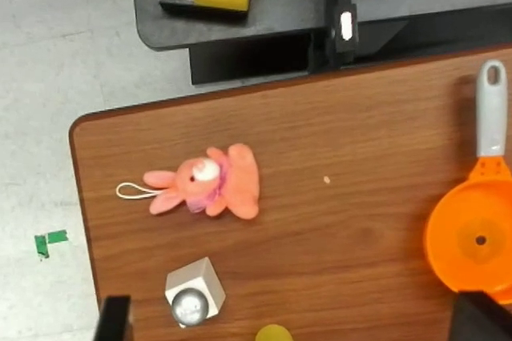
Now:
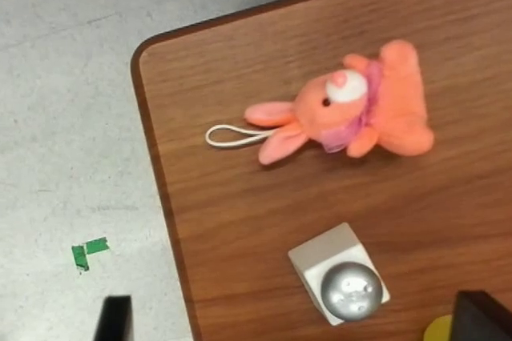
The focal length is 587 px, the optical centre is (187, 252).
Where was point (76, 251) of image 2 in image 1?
[38, 240]
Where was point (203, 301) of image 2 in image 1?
hidden
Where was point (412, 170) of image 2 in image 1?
[252, 225]
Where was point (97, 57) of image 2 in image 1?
[68, 68]
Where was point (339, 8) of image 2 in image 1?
[210, 111]
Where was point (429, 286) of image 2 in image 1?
[261, 303]
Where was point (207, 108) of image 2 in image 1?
[119, 170]
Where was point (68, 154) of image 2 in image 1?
[37, 153]
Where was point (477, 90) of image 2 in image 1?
[298, 176]
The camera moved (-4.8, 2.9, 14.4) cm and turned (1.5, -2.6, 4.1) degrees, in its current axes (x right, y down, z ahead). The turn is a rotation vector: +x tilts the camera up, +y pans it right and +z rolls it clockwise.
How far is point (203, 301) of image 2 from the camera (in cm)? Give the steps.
Match in image 1: hidden, so can't triangulate
Depth by eye: about 33.6 cm
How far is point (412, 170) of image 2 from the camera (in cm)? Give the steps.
Match in image 1: (252, 225)
Lens distortion: small
Without the rotation = (252, 225) rotated by (-1.5, 2.6, -4.1) degrees = (277, 235)
Shift in x = 277 - 412 = -135 px
Pixels from centre = 277 - 187 = 90 px
Depth = (focal length * move right - pixels from centre * move ahead) / shift = (587 * (-4.8) - 90 * 14.4) / (-135) = (-2817.6 - 1296) / (-135) = -4113.6 / (-135) = 30.5 cm
